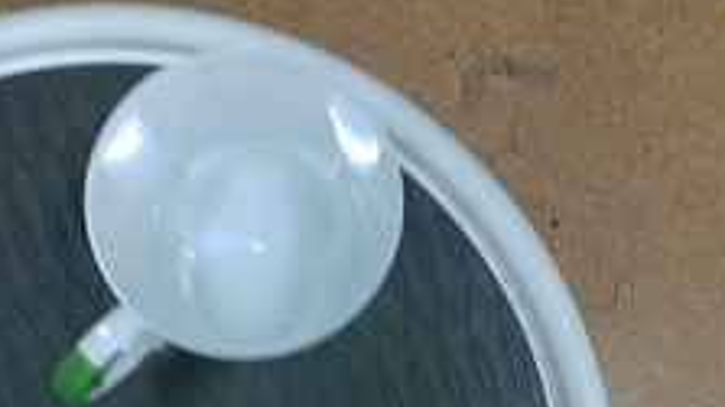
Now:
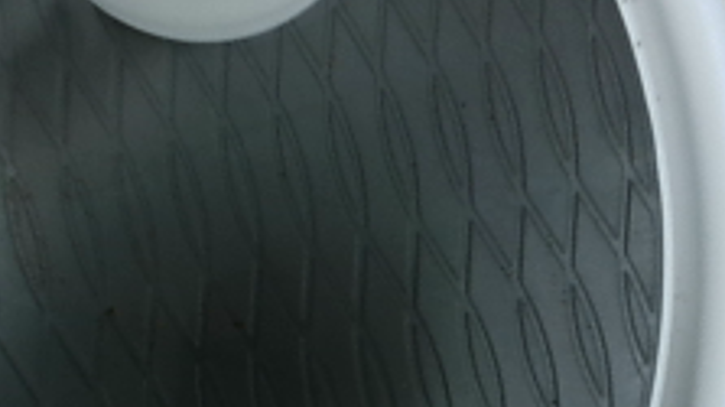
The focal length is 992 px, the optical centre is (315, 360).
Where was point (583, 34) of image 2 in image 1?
[492, 327]
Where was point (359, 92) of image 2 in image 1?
[364, 373]
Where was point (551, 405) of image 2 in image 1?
out of view
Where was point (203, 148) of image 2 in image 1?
out of view
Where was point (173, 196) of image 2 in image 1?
out of view
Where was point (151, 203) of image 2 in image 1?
out of view
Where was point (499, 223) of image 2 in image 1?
out of view
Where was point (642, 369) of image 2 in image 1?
out of view
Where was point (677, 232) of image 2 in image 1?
out of view
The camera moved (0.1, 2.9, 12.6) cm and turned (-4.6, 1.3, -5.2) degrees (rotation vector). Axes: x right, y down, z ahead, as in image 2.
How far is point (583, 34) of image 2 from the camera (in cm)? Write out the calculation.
Match in image 1: (492, 327)
Lens distortion: small
Without the rotation = (492, 327) rotated by (4.6, -1.3, 5.2) degrees = (476, 263)
Shift in y = 263 - 34 = 229 px
Pixels from centre = 263 - 360 = -97 px
Depth = (focal length * move down - pixels from centre * move ahead) / shift = (992 * 2.9 - (-97) * 12.6) / 229 = (2876.8 - (-1222.2)) / 229 = 4099 / 229 = 17.9 cm
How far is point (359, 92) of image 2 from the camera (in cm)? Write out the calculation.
Match in image 1: (364, 373)
Lens distortion: small
Without the rotation = (364, 373) rotated by (4.6, -1.3, 5.2) degrees = (344, 297)
Shift in y = 297 - 92 = 205 px
Pixels from centre = 297 - 360 = -63 px
Depth = (focal length * move down - pixels from centre * move ahead) / shift = (992 * 2.9 - (-63) * 12.6) / 205 = (2876.8 - (-793.8)) / 205 = 3670.6 / 205 = 17.9 cm
